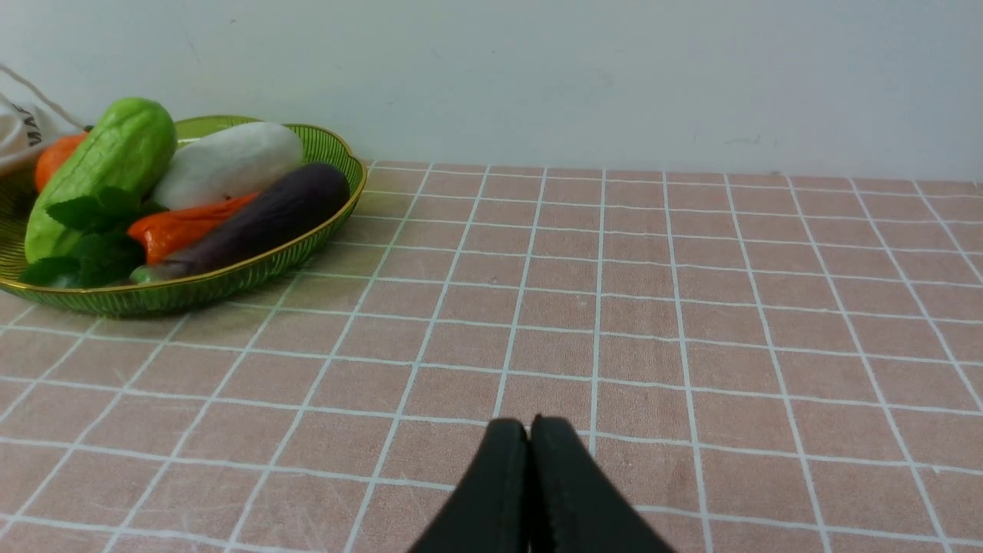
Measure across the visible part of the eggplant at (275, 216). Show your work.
True span ≈ 12.0 cm
Edge pixels: (177, 278), (343, 174)
Span in pixels = sqrt((343 - 177)^2 + (278 - 174)^2) = 196 px
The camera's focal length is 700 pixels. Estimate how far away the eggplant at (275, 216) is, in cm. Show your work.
Distance from the camera = focal length * true span / span in pixels = 700 * 12.0 / 196 = 42.9 cm
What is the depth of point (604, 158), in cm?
55.7
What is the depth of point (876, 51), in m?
0.48
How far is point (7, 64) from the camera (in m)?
0.56
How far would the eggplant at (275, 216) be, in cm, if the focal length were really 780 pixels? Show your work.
Distance from the camera = focal length * true span / span in pixels = 780 * 12.0 / 196 = 47.8 cm
